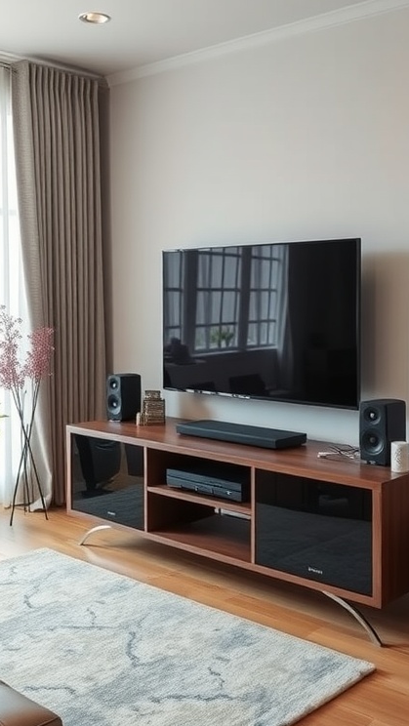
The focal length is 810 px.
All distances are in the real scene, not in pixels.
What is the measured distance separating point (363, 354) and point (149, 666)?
64.2 inches

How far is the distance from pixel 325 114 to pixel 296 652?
2.33 m

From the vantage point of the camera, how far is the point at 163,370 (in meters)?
4.30

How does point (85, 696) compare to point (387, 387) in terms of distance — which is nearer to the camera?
point (85, 696)

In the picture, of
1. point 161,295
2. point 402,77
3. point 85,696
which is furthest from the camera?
point 161,295

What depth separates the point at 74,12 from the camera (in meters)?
3.69

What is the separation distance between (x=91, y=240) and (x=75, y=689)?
9.47 feet

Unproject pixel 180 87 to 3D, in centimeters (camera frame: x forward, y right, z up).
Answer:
(437, -13, 149)

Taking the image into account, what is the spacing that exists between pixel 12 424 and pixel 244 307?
5.37ft

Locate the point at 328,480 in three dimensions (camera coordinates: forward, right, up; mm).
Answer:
(2953, 456, -432)

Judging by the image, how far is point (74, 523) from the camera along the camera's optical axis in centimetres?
444

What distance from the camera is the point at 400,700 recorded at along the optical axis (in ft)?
7.99

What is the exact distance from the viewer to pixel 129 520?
388 centimetres

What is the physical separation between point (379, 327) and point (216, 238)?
1.12 metres

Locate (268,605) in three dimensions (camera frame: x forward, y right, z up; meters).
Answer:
(3.20, 0.26, -0.96)

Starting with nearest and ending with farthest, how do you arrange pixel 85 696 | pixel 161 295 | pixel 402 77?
pixel 85 696 < pixel 402 77 < pixel 161 295

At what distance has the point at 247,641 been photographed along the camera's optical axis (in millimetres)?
2828

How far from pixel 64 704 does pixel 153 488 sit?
1418 mm

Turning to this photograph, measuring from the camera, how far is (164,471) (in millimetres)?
3816

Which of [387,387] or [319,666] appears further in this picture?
[387,387]

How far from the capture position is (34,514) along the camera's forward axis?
15.0ft

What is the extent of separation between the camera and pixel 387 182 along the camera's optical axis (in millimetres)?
3443

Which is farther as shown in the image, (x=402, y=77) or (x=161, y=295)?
(x=161, y=295)
